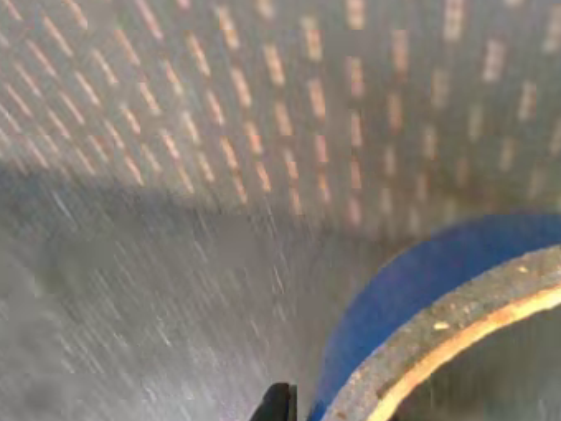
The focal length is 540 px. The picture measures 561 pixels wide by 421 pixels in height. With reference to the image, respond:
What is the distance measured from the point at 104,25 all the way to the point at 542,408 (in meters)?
0.21

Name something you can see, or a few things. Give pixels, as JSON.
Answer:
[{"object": "tape", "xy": [459, 281]}]

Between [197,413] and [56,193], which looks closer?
[197,413]

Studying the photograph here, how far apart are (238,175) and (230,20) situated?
0.08m

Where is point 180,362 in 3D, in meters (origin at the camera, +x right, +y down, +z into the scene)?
(-0.041, 0.063, 0.227)

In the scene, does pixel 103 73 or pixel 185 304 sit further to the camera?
pixel 185 304

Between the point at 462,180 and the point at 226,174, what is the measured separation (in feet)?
0.33

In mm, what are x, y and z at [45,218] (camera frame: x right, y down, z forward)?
(-110, 4, 263)

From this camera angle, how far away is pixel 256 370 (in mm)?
220

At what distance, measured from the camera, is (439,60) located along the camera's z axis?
0.15 m

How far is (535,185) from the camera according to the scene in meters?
0.18

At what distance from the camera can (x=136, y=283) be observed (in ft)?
0.80

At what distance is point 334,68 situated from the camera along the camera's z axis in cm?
16.7

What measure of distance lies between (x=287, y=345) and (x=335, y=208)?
62 millimetres

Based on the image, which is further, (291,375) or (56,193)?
(56,193)

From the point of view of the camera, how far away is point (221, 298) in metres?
0.23

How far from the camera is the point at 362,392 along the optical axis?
7.1cm

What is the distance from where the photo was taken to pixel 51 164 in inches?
10.80
